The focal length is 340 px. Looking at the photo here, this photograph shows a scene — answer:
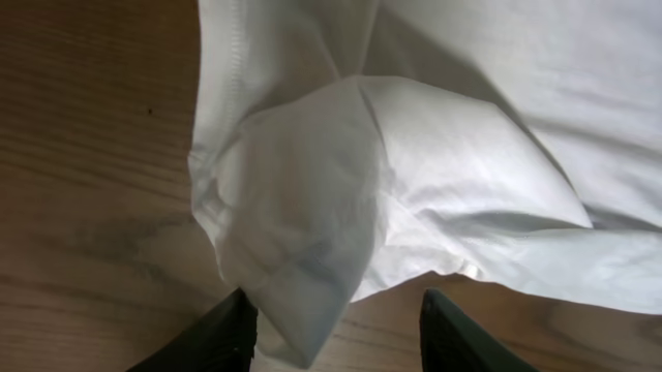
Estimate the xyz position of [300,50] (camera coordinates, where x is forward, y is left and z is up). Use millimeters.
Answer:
(181, 18, 74)

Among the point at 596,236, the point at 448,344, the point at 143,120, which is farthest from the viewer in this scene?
the point at 596,236

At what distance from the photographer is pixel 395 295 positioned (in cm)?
23.3

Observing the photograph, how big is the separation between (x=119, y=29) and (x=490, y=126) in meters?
0.210

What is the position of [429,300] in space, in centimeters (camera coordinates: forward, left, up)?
(8.7, -2.5, -2.9)

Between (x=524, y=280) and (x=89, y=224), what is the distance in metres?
0.287

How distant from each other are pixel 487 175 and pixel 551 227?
2.64 inches

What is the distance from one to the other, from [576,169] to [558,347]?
0.478ft

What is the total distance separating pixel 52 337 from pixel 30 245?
2.64 inches

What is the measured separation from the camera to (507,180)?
0.206 m

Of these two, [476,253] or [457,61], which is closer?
[457,61]

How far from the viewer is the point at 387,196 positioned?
0.672 ft

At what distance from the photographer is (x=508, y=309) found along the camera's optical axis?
0.808 ft

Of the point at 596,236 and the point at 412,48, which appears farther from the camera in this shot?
the point at 596,236

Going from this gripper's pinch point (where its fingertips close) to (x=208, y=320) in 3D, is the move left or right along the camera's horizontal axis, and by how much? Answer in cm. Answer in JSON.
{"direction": "left", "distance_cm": 2.6}

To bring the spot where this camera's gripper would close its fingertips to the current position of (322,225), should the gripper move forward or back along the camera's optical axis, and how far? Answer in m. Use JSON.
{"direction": "forward", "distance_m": 0.095}

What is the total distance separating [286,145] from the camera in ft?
0.621

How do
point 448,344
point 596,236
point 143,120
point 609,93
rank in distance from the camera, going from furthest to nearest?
point 596,236, point 609,93, point 143,120, point 448,344

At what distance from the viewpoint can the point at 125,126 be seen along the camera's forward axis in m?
0.184

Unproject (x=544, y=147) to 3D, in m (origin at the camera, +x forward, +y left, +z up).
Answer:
(0.210, -0.133, 0.025)

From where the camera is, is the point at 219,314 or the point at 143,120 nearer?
the point at 219,314

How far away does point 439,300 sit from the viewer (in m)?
0.084

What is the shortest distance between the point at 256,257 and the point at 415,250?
4.01 inches

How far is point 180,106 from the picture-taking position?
0.184 meters

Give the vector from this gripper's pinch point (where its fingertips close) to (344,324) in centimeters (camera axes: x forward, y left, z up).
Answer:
(14.1, -0.9, -6.4)

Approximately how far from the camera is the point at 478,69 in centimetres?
19.3

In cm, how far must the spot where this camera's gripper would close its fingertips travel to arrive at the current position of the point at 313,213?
9.7
